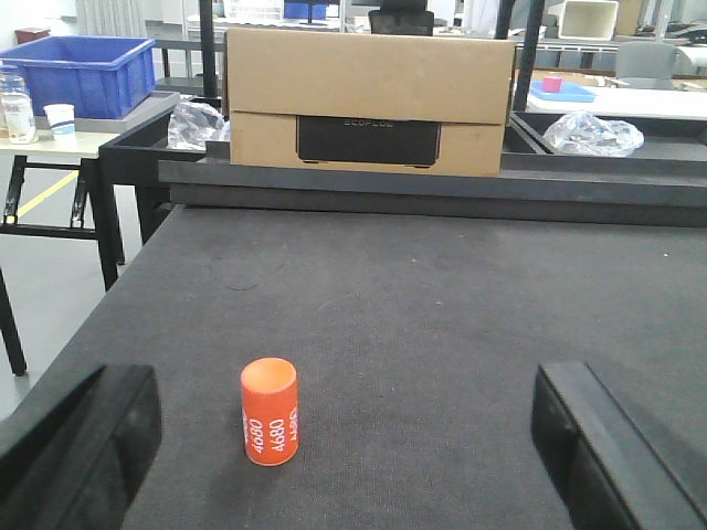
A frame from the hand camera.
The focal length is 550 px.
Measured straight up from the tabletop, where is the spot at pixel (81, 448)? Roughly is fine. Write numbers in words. Three hundred ten millimetres
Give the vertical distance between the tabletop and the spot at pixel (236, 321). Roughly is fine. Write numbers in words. Zero millimetres
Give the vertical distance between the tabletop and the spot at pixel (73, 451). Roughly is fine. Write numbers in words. Three hundred ten millimetres
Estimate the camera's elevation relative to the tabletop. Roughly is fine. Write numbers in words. Three hundred seventy-six millimetres
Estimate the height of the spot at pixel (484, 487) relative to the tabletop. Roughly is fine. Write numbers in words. Zero millimetres
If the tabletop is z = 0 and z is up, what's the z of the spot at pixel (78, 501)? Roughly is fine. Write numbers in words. Three hundred ten millimetres
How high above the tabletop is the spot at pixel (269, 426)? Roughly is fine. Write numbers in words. Forty-six millimetres
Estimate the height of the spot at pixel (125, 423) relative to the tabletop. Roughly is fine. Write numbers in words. Three hundred eight millimetres
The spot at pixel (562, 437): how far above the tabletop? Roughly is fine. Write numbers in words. Three hundred eight millimetres
